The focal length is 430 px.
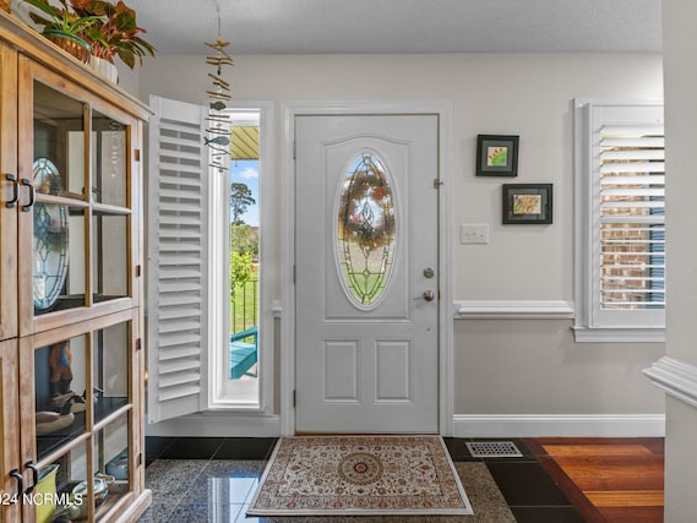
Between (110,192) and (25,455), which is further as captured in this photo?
(110,192)

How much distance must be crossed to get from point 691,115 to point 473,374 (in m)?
2.13

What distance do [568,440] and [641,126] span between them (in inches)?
81.4

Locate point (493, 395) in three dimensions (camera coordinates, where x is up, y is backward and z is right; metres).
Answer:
(-0.88, -2.82, 0.96)

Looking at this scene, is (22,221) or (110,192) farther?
(110,192)

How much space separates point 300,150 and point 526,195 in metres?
1.50

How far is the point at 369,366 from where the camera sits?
2.84m

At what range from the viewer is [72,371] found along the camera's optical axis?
159cm

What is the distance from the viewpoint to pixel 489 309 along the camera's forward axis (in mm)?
2781

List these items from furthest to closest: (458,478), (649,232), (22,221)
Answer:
(649,232)
(458,478)
(22,221)

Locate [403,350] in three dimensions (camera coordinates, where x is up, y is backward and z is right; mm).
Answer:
(-589, -2836, 365)

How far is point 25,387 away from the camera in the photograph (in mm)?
1328

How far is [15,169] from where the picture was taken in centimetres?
128

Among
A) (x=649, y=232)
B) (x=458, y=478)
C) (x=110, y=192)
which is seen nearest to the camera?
(x=110, y=192)

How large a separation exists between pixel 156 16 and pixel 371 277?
1.94 meters

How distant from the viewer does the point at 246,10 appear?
235 centimetres

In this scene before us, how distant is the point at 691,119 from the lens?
992mm

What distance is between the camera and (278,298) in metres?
2.87

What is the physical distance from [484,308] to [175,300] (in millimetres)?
1932

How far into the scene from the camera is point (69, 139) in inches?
61.3

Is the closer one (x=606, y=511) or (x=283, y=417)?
(x=606, y=511)

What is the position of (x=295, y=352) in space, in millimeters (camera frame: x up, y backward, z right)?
(-596, -2859, -344)

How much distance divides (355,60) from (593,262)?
2.02m
